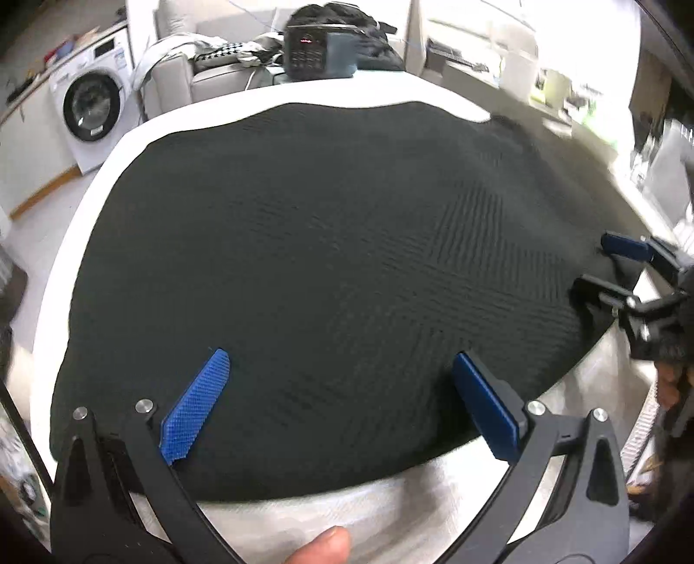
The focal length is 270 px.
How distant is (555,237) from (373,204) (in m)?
0.157

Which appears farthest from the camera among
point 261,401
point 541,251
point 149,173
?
point 149,173

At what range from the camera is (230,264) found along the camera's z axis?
0.141m

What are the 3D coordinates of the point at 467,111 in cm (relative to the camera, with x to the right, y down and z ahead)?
(23.7, -30.1, 38.8)

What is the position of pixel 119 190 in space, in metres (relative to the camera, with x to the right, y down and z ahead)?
(-0.227, -0.085, 0.193)

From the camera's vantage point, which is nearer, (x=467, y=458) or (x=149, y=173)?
(x=467, y=458)

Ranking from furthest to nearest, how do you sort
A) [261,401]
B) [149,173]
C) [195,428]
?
[149,173] > [261,401] > [195,428]

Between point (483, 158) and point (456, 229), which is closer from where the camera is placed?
point (456, 229)

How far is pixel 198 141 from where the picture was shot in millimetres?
246

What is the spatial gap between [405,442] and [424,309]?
65 mm

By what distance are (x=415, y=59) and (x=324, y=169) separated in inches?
104.07

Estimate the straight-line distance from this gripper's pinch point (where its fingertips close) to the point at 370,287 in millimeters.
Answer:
32

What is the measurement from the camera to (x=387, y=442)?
0.287 feet

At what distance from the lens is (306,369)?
0.107m

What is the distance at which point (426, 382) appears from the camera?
10.3 centimetres

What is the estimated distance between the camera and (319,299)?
129 mm

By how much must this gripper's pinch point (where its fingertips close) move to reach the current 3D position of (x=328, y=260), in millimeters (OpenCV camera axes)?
(-6, -42, 14)

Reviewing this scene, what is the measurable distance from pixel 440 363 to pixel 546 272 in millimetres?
109

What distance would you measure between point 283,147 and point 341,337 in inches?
7.75

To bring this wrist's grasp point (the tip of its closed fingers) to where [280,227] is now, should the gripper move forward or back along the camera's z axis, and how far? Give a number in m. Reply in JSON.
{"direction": "forward", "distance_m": 0.030}

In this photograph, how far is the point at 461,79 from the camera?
0.652 meters

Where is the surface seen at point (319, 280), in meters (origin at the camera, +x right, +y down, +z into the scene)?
(-0.011, 0.004, 0.136)

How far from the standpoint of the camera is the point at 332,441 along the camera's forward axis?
8.8 cm

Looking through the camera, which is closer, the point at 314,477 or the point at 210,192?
the point at 314,477

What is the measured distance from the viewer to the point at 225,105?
36.1cm

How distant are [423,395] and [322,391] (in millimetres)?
42

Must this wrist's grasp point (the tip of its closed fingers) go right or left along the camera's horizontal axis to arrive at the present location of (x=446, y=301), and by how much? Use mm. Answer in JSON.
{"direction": "right", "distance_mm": 55}
